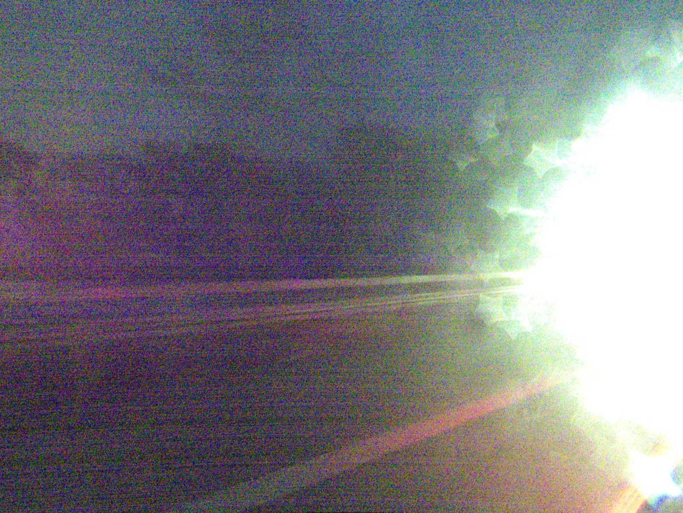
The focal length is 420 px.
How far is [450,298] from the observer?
1083 cm

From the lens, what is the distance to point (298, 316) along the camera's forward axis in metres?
7.78

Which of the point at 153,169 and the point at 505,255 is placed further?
the point at 505,255

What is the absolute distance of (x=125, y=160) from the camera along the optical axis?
1431cm

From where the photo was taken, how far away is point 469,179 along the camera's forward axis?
73001 mm

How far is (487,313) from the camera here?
11221mm

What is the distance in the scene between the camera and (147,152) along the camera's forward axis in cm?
1459

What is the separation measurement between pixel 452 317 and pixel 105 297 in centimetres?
740

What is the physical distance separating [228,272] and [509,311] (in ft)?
31.3

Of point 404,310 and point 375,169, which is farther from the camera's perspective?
point 375,169

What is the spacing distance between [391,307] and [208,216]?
316 inches

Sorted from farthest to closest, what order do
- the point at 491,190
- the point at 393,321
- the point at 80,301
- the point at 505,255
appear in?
1. the point at 491,190
2. the point at 505,255
3. the point at 393,321
4. the point at 80,301

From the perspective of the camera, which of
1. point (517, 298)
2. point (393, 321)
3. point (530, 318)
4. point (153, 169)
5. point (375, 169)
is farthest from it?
point (375, 169)

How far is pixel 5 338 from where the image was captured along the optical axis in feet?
16.9

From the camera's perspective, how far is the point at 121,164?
14.3 metres

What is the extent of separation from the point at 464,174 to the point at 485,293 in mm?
62608

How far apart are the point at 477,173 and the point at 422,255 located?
2216 inches

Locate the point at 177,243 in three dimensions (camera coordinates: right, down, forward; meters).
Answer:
(-5.33, -0.40, 13.89)

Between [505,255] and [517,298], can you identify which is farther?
[505,255]

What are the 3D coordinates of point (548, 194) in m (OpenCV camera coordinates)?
(14.87, -4.26, 30.08)

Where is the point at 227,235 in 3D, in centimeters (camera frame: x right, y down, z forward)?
(-423, -73, 1584)

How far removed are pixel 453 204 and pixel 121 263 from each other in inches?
2098

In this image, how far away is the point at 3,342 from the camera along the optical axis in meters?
5.10
